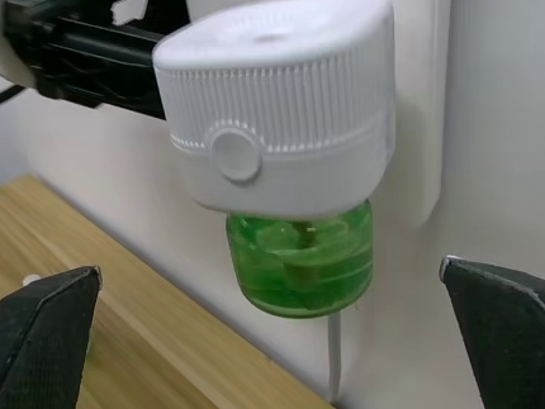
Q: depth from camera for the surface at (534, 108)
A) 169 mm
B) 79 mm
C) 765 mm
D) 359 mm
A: A)
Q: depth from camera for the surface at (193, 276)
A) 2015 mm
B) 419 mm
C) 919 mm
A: B)
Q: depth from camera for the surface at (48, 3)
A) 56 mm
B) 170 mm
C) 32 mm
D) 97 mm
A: B)
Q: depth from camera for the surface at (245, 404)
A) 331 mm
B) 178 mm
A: A)
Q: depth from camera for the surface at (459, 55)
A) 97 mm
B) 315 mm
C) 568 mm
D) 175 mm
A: D)
